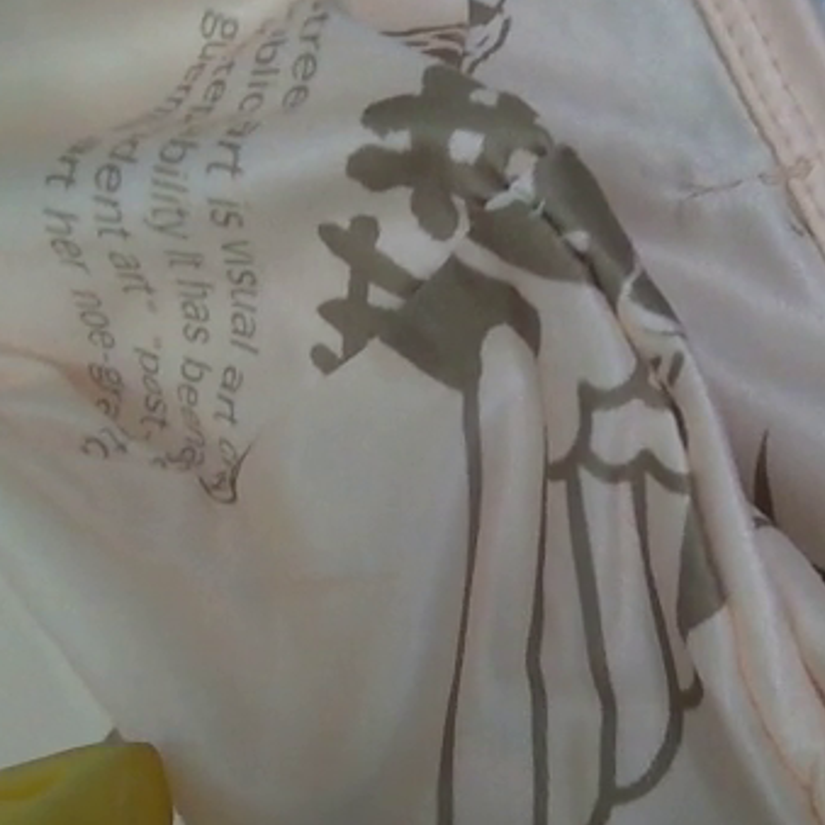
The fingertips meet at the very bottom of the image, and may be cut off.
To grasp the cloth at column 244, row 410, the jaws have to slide left.
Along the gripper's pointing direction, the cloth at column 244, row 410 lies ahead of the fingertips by 31 millimetres.
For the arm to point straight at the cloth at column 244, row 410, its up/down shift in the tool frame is 27 millimetres up.
